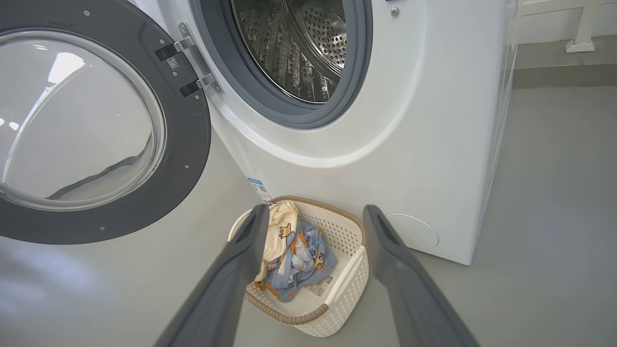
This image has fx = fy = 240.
Depth comparison of the basket at pixel 347,284 and the point at 195,277: the farther is the point at 195,277.
Relative to the camera, the point at 490,234 sits at a depth of 43.8 centimetres.
From the point at 195,277 to the basket at pixel 347,284 it is 45.2 centimetres.
The camera is separated from the point at 476,181 by 27.8 centimetres.
Of the point at 450,130 and the point at 186,171, the shallower in depth is the point at 450,130.
The vector from the point at 490,234 to the point at 140,117 has a length of 67.0 centimetres.
